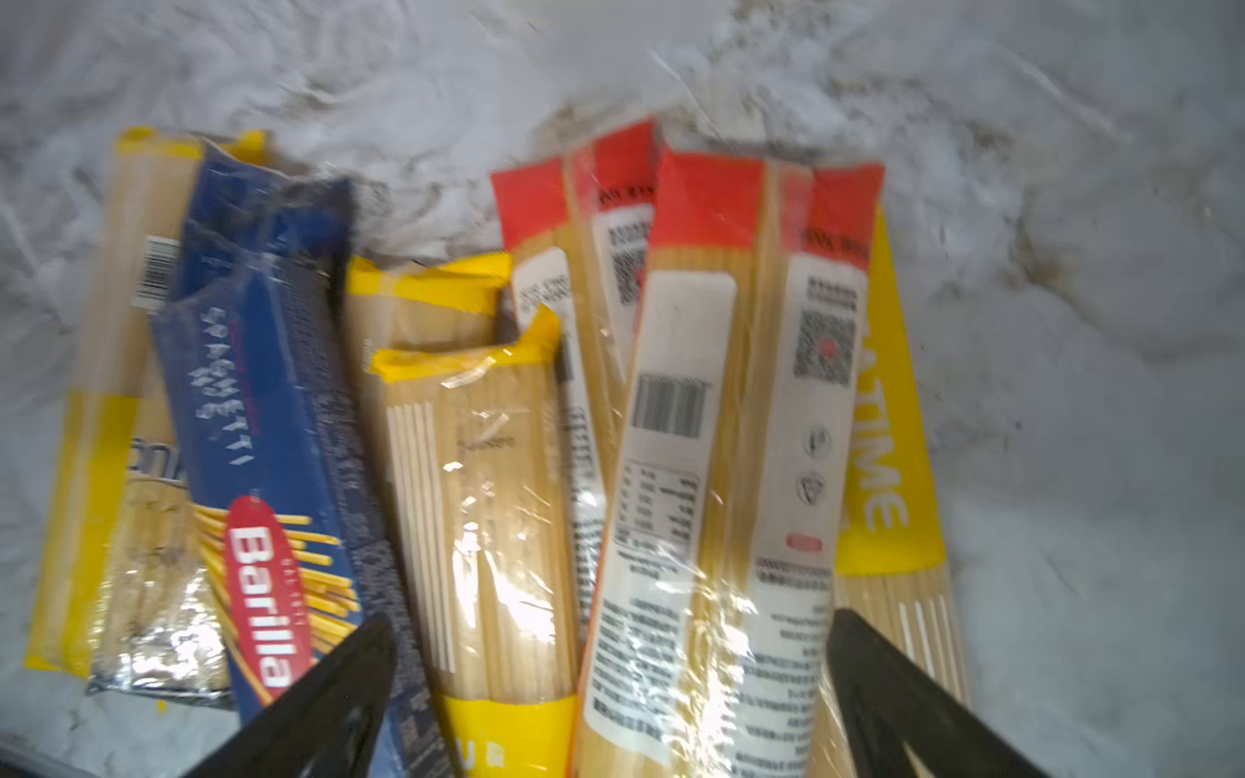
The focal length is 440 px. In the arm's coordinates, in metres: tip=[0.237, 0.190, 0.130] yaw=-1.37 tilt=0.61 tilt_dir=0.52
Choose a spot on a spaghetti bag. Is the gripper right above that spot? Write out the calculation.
Spaghetti bag: at (711, 609)
Where the gripper would land: (646, 555)
Offset right in the image ≈ 0.023 m
Offset up in the image ≈ -0.015 m
Image right, in the arm's axes = (cos(yaw), sin(yaw)) = (cos(-1.37), sin(-1.37)) = (0.199, -0.980)
Image up, in the arm's axes = (-sin(yaw), cos(yaw)) = (0.980, 0.199)
Move = offset right · image right + offset up · image up = 0.023 · (0.199, -0.980) + (-0.015) · (0.980, 0.199) = (-0.010, -0.026) m
New position = tip + move = (0.237, 0.190) + (-0.010, -0.026) = (0.227, 0.164) m
Length of the move = √((-0.010)² + (-0.026)²) = 0.028 m
Lined up (within 0.02 m)? 0.028 ≥ 0.02, so no
